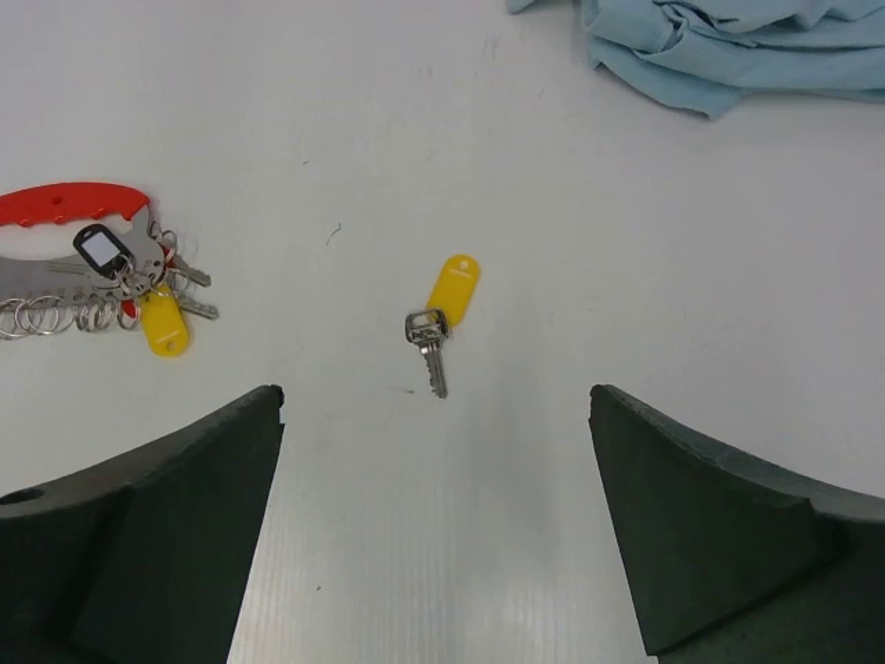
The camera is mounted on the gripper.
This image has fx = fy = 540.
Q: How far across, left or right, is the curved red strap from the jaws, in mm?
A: Left: 239 millimeters
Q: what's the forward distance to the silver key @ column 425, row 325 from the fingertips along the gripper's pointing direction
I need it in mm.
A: Approx. 115 millimeters
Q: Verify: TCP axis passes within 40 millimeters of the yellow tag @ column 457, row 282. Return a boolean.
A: False
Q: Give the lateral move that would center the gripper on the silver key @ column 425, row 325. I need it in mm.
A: Left: 7 millimeters
